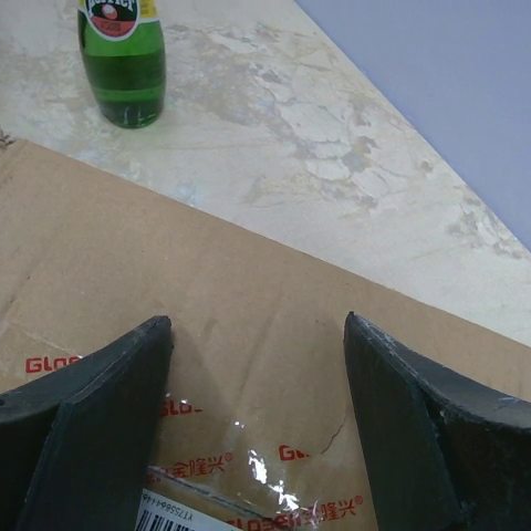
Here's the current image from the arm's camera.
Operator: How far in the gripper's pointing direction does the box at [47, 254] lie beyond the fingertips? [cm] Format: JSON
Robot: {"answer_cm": 2.1}
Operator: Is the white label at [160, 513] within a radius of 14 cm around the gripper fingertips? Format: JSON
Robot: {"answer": true}
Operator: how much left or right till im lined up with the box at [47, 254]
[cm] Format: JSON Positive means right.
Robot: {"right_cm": -7.3}
